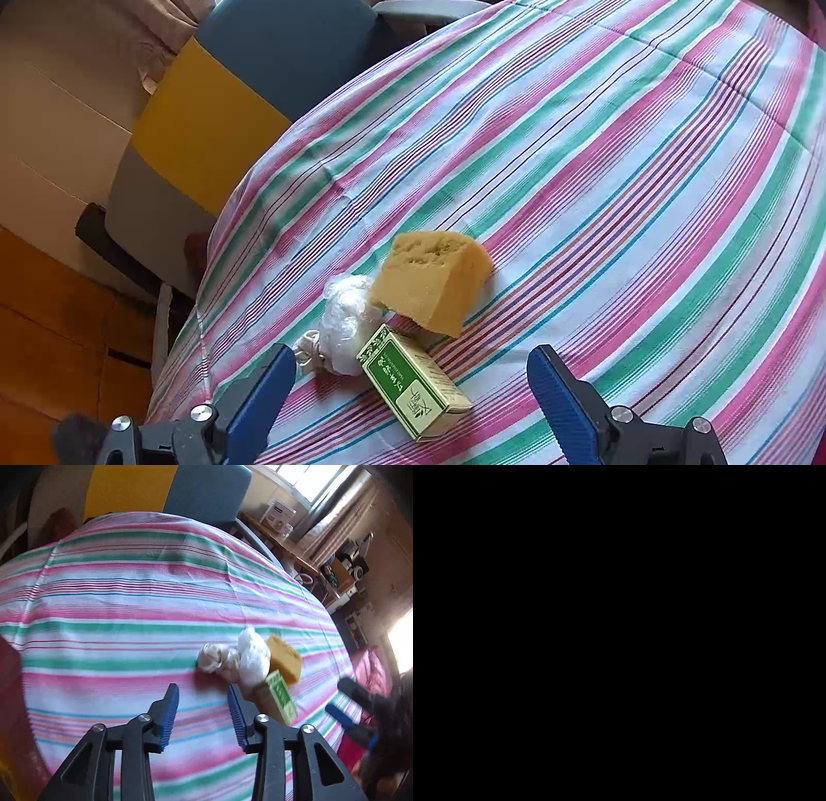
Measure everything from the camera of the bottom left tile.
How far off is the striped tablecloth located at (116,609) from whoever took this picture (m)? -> 0.173 m
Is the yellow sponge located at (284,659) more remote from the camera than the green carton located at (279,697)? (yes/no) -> yes
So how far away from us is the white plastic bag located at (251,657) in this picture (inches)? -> 6.8 in
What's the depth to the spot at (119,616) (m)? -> 0.171 m
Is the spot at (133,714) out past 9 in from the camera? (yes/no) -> no
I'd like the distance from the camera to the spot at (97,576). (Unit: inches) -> 7.1 in
